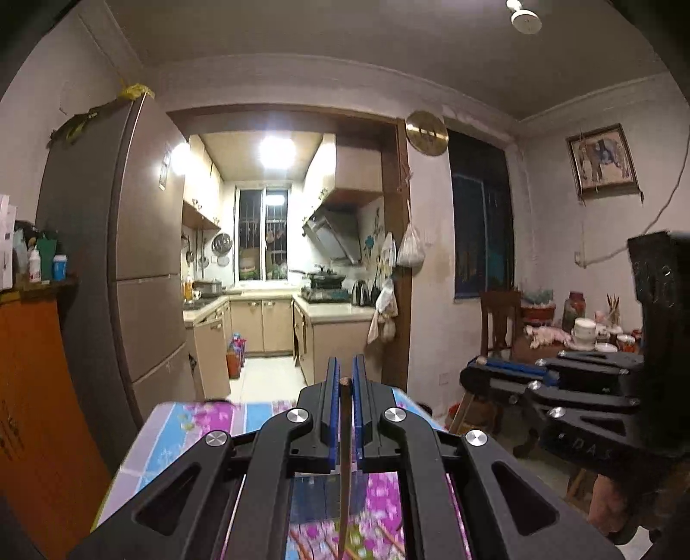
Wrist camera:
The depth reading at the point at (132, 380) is sixty-five centimetres.
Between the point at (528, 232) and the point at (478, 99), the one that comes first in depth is the point at (478, 99).
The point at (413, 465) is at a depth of six centimetres.
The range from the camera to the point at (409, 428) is seven centimetres.
